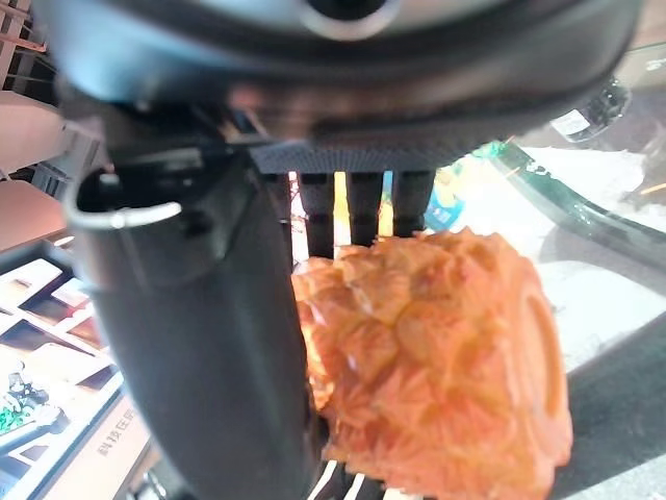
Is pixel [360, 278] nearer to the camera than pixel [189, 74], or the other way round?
pixel [189, 74]
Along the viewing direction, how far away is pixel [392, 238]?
approximately 11.2 cm
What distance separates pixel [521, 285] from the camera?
approximately 9.1 cm
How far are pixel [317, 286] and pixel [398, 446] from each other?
approximately 5.2 cm
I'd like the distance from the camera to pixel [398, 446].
approximately 8.5 cm
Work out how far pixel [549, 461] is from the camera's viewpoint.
approximately 8.1 cm
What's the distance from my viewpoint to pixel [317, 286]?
approximately 10.8 cm
